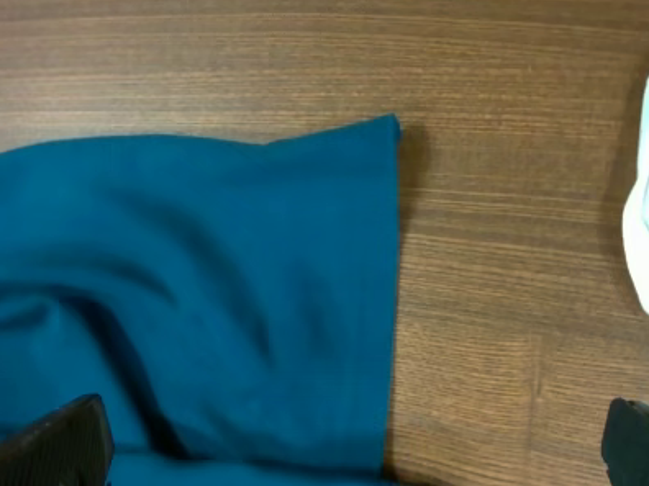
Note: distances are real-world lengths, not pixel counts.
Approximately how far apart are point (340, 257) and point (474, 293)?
75 mm

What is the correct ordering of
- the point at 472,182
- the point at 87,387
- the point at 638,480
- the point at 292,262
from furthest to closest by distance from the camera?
the point at 87,387 → the point at 292,262 → the point at 472,182 → the point at 638,480

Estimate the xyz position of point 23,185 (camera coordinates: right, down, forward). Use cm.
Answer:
(-19.5, -3.8, 36.1)

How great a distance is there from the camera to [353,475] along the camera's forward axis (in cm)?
27.4

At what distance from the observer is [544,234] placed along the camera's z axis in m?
0.264

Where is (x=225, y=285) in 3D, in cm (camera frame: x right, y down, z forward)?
(-5.6, 2.4, 31.3)

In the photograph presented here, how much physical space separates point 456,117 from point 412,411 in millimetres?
159

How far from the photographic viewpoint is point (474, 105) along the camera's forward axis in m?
0.285

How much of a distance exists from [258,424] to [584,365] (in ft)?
0.564

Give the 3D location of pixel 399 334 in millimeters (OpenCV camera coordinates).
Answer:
(40, 48, 279)

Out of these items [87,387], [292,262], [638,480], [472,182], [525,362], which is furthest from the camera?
[87,387]

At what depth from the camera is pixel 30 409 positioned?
1.112 feet

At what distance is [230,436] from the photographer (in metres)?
0.297

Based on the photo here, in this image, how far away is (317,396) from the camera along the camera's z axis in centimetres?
28.7

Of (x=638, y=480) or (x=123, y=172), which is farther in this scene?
(x=123, y=172)

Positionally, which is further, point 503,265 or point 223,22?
point 223,22

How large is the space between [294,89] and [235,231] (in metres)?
0.093

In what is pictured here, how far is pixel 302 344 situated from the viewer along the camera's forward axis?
0.964 ft

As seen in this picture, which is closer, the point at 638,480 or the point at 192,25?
the point at 638,480

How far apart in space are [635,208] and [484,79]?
10.6 cm

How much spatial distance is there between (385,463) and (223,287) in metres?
0.131

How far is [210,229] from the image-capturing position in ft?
1.052

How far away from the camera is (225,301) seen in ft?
1.020
